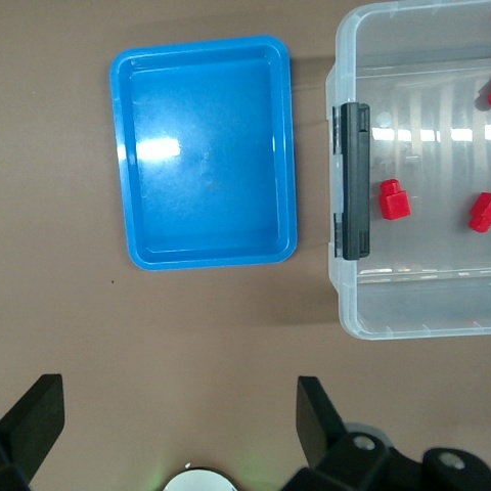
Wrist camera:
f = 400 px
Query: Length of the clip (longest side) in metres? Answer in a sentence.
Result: That's around 0.176 m.
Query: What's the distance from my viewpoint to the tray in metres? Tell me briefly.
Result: Approximately 0.623 m.
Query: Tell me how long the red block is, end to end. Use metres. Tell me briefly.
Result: Best guess, 0.058 m.
